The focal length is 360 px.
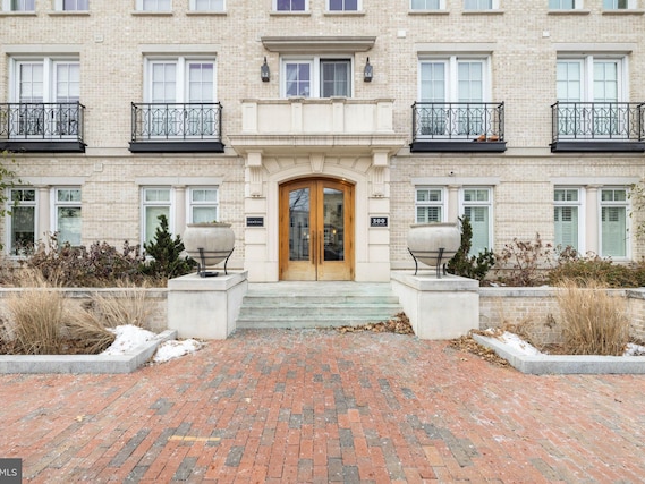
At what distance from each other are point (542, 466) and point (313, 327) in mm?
4569

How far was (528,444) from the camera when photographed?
10.8 ft

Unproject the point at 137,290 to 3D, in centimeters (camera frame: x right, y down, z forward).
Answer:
(-341, 90, 651)

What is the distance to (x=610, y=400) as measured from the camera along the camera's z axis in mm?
4308

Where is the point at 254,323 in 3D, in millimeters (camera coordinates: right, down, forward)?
(-1368, 1631, 7159)

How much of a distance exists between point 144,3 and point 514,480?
1480 cm

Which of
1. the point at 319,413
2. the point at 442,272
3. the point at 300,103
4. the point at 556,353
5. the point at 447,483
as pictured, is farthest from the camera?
the point at 300,103

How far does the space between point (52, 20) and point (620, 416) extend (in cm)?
1635

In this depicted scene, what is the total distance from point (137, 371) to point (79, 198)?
8.76 meters

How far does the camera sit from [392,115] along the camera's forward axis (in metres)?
10.9

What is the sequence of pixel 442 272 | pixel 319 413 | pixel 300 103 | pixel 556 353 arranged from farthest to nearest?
pixel 300 103 > pixel 442 272 > pixel 556 353 > pixel 319 413

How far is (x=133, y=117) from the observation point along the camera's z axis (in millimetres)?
11031

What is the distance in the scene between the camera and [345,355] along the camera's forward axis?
5632 millimetres

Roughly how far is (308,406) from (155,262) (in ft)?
20.3

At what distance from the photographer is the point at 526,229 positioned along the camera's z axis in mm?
11479

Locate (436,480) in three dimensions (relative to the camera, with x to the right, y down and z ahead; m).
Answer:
(0.86, 1.80, 2.77)

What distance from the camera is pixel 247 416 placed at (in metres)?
3.66

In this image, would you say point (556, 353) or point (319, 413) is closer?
point (319, 413)

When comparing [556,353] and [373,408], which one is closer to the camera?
[373,408]

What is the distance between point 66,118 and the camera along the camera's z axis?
11.0 meters

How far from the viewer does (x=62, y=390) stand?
4240 millimetres

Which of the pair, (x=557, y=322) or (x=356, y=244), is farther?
(x=356, y=244)

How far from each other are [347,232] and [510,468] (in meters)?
8.40
